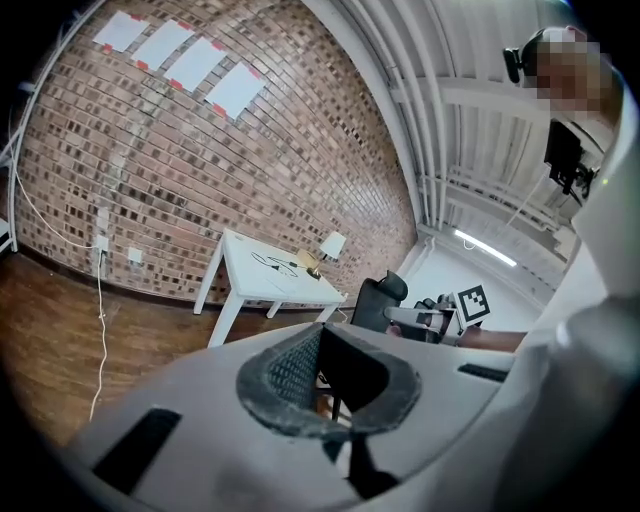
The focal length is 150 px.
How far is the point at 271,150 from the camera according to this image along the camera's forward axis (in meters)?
0.831

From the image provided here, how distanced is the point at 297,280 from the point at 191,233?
0.740 meters

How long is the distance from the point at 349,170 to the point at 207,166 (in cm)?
111.9

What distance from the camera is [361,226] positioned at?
1.817 m

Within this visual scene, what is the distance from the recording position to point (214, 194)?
767mm

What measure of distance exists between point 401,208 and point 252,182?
228.1 centimetres

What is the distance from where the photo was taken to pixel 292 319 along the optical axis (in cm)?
174.3

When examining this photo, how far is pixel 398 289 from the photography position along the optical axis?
3.515ft

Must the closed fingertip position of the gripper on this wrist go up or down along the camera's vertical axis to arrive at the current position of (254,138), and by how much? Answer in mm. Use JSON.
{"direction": "up", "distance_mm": 728}

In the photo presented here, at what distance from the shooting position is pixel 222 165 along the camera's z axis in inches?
28.06

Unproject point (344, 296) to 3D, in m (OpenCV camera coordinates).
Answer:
(0.427, 0.789, 2.557)

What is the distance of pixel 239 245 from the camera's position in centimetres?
81.8

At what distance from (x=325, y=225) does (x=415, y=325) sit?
129.1cm

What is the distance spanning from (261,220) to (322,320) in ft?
2.922

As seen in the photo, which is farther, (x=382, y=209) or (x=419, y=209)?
(x=419, y=209)

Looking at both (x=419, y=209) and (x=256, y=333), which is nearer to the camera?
(x=256, y=333)

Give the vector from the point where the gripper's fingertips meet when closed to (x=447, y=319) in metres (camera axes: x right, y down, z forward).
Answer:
(0.207, 0.062, 0.087)

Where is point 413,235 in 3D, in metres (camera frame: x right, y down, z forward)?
(2.297, -0.393, 3.361)

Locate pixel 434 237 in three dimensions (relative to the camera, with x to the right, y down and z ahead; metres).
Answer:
(2.589, -0.316, 2.936)

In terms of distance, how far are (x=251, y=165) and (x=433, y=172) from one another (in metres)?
2.076

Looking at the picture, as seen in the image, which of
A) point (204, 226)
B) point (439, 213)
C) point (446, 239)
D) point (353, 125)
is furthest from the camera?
point (446, 239)

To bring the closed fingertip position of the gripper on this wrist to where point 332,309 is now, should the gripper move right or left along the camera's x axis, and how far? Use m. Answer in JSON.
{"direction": "right", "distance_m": 0.088}

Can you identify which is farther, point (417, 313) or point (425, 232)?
point (425, 232)

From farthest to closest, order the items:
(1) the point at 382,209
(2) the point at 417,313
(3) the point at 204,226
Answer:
(1) the point at 382,209 > (3) the point at 204,226 > (2) the point at 417,313

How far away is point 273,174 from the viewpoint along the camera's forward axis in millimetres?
922

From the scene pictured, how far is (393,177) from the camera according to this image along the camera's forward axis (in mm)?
1732

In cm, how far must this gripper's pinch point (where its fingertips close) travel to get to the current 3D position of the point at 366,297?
98.5
